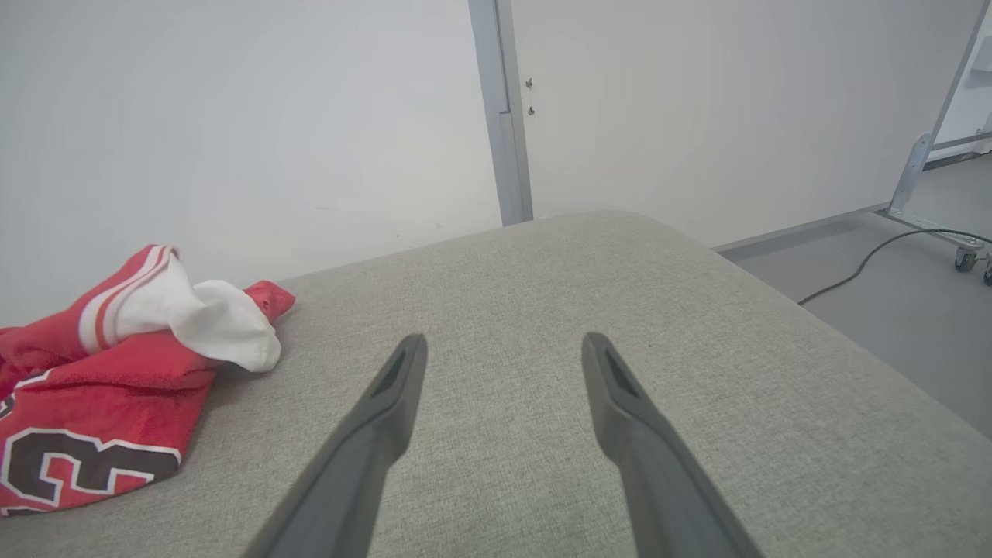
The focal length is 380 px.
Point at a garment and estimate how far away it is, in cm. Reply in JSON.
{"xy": [108, 363], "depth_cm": 18.3}
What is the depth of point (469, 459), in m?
0.192
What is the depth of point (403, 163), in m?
0.550
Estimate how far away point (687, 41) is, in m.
0.584
